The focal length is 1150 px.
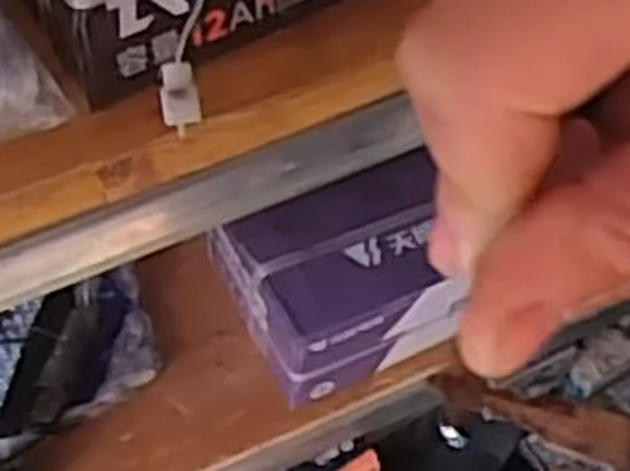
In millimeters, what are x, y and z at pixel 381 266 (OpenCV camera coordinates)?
(56, 27, 978)

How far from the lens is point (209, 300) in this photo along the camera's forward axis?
43.44 inches

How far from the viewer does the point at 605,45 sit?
15.8 centimetres

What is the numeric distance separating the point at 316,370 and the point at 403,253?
0.124 metres

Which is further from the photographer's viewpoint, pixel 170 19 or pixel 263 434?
pixel 263 434

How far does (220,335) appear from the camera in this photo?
3.522 feet

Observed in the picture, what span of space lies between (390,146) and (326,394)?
1.296 ft

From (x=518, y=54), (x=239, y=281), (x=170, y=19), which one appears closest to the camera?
(x=518, y=54)

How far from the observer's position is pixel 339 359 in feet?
3.209

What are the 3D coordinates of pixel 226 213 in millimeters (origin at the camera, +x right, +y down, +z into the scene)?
(-51, -13, 666)

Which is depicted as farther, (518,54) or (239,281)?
(239,281)

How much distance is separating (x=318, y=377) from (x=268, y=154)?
38.5cm

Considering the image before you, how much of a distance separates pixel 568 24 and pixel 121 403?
0.901 m

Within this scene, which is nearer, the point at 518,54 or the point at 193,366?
the point at 518,54

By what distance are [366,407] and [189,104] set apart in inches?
21.85

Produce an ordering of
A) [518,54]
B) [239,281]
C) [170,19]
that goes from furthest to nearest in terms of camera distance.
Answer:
[239,281]
[170,19]
[518,54]

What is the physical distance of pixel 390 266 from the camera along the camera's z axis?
3.210 ft

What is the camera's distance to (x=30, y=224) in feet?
1.958

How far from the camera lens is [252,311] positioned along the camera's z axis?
1021 millimetres

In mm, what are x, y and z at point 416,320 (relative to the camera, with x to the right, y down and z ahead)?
(89, 75, 1007)

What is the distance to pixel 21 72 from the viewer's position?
0.577 m

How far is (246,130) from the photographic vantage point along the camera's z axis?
636mm

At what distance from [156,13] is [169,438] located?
1.661 feet
